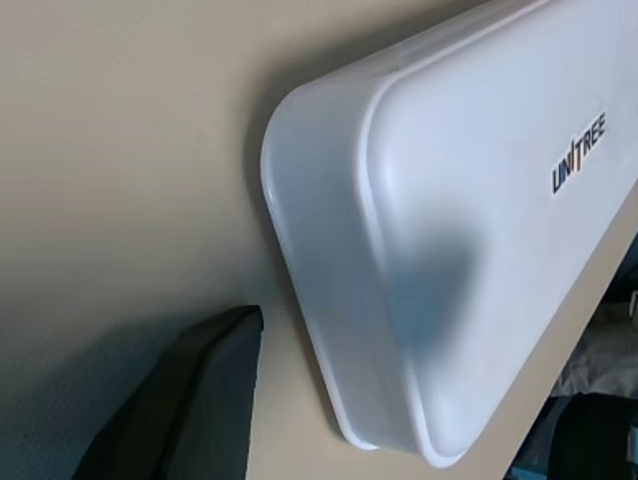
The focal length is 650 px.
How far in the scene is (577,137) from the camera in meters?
0.199

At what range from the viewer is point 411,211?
130 mm

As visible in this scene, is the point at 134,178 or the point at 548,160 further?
the point at 548,160

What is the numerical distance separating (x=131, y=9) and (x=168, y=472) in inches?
3.09

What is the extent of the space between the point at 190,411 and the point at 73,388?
1.28 inches

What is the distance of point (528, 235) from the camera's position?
0.580 ft

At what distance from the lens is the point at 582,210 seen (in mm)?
209

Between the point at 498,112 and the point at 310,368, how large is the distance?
0.076m

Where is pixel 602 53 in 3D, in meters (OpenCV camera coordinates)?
(0.094, -0.062, 0.211)

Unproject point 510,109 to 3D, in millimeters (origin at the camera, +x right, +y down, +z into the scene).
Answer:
(47, -32, 159)

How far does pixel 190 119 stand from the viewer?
0.420 ft

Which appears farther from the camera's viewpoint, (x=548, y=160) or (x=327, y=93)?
(x=548, y=160)

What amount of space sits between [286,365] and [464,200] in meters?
0.056

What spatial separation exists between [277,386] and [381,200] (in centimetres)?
5.2

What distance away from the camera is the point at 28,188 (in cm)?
10.7

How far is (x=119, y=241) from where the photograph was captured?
0.118 meters

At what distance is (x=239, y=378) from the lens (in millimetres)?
114

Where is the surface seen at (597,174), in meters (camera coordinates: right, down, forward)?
(0.097, -0.023, 0.219)

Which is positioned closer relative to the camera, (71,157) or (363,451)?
(71,157)

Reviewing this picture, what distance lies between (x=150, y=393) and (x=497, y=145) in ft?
0.331

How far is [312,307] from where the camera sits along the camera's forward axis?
0.145 meters
